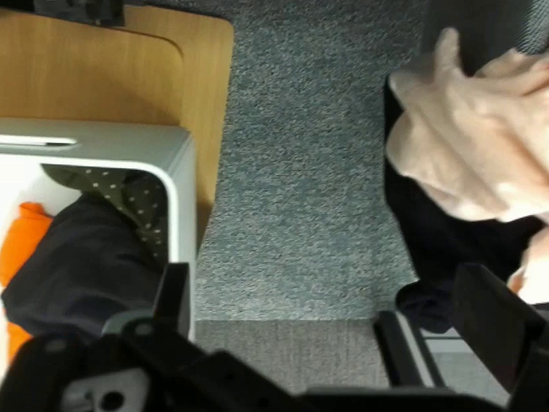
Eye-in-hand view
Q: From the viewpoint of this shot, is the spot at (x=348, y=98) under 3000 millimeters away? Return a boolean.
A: True
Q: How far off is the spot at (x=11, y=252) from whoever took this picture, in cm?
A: 55.1 centimeters
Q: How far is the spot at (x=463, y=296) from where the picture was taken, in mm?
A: 151 millimeters
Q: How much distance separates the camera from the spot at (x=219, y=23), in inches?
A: 46.1 inches
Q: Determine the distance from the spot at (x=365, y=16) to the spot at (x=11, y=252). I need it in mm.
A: 958 millimeters
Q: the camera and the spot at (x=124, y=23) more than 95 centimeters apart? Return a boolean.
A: False
